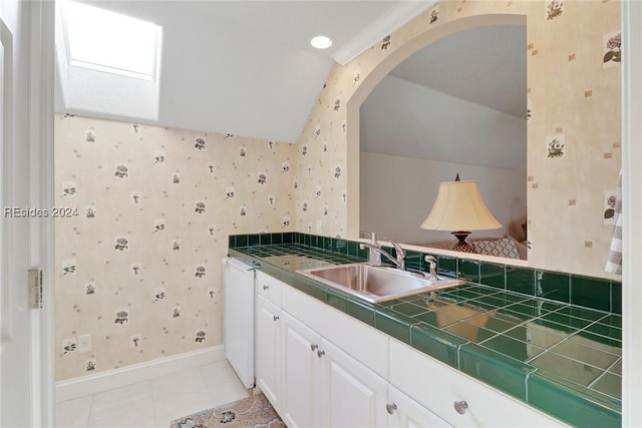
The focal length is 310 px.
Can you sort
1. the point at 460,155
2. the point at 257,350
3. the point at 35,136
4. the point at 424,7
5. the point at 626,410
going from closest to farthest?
the point at 626,410 → the point at 35,136 → the point at 424,7 → the point at 257,350 → the point at 460,155

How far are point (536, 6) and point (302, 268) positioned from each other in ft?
4.94

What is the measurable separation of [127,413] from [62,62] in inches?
84.4

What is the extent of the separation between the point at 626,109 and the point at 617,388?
525 mm

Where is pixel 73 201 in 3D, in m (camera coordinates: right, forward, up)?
(-1.61, 1.99, 0.08)

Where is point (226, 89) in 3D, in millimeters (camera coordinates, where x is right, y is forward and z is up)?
(-666, 2145, 873)

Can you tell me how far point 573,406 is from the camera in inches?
22.5

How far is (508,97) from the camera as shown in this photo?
2.90 m

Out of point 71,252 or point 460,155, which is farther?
point 460,155

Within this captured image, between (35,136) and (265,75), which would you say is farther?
(265,75)

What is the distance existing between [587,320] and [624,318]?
0.69 meters

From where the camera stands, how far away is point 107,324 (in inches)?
83.3

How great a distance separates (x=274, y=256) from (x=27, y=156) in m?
1.52

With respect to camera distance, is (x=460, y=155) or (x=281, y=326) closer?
(x=281, y=326)

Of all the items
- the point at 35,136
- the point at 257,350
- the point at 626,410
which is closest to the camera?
the point at 626,410

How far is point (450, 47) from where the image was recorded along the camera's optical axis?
6.67ft

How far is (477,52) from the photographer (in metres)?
2.10

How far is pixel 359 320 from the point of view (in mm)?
1088

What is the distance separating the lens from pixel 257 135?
2561mm

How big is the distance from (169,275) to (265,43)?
1.77m

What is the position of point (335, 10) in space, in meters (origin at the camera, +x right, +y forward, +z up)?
(0.08, 1.62, 1.08)

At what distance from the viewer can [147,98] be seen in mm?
2117

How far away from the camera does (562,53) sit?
107 centimetres
